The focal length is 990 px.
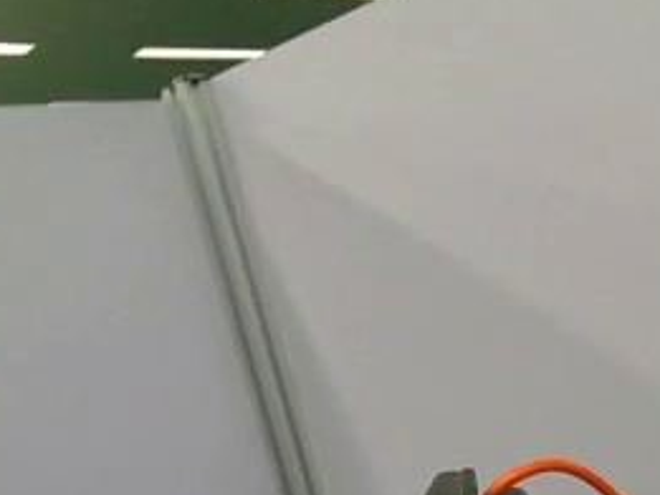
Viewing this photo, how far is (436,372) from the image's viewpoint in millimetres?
811

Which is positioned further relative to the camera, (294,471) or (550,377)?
(294,471)

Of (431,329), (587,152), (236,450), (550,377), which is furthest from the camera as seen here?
(236,450)

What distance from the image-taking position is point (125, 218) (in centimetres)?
89.2

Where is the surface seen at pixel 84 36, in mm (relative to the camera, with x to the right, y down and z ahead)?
(-676, -583, 3051)

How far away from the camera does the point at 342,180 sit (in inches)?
33.80

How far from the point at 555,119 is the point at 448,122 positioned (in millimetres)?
96

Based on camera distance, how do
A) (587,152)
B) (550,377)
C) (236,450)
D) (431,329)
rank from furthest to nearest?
(236,450) > (431,329) > (550,377) > (587,152)

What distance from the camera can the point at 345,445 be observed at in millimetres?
901

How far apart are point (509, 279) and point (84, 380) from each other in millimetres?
348

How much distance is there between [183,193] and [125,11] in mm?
2263

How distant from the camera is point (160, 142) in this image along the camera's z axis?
94.0cm

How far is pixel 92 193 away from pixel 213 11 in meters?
2.345

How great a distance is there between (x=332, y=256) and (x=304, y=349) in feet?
0.324

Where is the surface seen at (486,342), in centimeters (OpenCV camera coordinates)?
(12.3, 7.4, 77.0)

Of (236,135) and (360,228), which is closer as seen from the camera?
(360,228)

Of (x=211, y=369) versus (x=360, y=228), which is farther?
(x=211, y=369)

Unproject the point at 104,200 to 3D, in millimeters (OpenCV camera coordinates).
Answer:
(-184, -36, 883)

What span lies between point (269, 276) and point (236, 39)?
2.327 metres

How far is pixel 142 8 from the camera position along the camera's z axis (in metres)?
3.085

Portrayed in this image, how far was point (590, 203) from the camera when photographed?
68.7 cm

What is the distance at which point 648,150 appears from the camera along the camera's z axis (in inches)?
25.57

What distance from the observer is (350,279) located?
2.842ft
